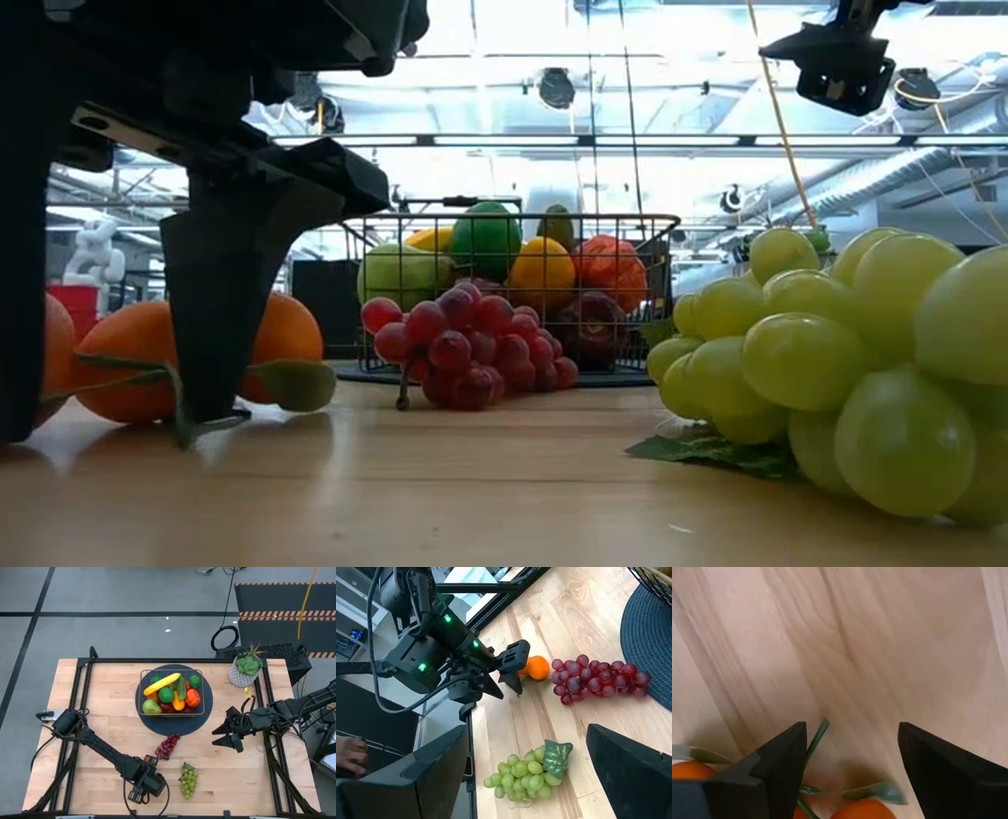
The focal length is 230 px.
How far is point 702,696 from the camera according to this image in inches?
4.24

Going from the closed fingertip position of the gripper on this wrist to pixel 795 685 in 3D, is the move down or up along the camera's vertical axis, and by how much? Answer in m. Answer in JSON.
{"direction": "up", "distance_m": 0.024}

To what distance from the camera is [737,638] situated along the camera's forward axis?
4.09 inches

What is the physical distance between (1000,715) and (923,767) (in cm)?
6.5

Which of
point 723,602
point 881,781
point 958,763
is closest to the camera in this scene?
point 958,763

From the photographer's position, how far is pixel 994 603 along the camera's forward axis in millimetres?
108

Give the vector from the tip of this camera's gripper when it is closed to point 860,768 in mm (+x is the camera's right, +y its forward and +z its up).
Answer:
(5, 9, -19)

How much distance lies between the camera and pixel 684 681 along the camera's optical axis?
106 millimetres

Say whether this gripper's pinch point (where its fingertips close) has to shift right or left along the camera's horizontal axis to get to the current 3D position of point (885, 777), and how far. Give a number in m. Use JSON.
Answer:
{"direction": "right", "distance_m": 0.018}

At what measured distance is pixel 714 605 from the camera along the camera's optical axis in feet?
0.331

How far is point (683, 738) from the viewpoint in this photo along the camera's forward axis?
111 millimetres

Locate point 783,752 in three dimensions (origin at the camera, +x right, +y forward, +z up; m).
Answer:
(-0.019, 0.074, -0.020)

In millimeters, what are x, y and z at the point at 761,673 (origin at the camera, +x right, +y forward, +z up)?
(-38, 107, 9)

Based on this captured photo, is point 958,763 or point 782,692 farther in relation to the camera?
point 782,692

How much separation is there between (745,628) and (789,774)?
69 mm

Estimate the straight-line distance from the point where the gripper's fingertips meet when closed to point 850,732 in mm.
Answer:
6

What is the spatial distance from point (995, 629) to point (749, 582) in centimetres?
11.7

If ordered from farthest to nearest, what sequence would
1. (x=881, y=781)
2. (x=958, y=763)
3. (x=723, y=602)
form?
(x=881, y=781) > (x=723, y=602) > (x=958, y=763)

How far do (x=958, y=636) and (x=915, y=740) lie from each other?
0.057 metres

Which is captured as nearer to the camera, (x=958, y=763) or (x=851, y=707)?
(x=958, y=763)

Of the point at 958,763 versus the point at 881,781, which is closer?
the point at 958,763

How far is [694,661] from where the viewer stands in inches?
4.12

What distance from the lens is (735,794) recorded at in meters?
0.044

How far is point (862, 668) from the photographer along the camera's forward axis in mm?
110

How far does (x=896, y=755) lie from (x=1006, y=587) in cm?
9.5

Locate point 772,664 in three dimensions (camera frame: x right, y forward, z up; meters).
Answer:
(-0.032, 0.107, 0.014)

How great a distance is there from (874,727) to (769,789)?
2.63 inches
